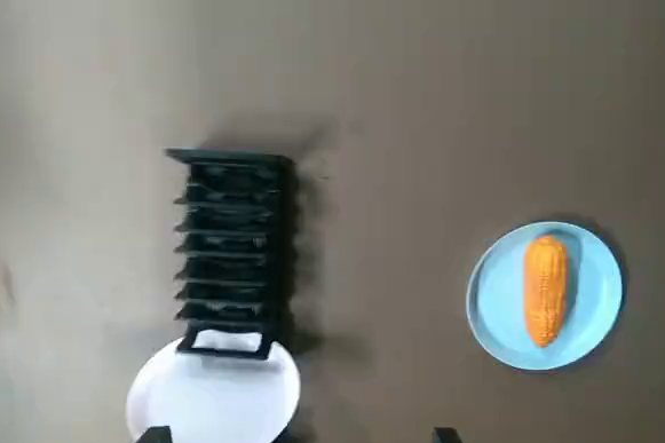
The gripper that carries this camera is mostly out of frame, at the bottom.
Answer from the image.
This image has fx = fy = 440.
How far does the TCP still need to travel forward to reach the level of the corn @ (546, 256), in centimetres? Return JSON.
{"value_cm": 35.1}
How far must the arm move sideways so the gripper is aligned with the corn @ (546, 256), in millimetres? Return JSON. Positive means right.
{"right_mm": 252}
